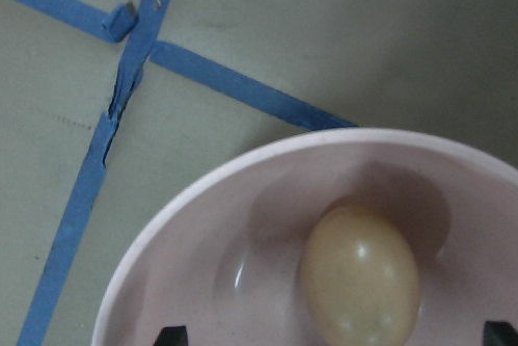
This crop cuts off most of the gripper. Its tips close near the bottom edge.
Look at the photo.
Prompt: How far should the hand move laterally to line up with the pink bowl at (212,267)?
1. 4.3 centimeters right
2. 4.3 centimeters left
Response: 2.

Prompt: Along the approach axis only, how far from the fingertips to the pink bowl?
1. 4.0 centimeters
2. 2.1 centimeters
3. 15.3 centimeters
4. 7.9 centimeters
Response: 2.

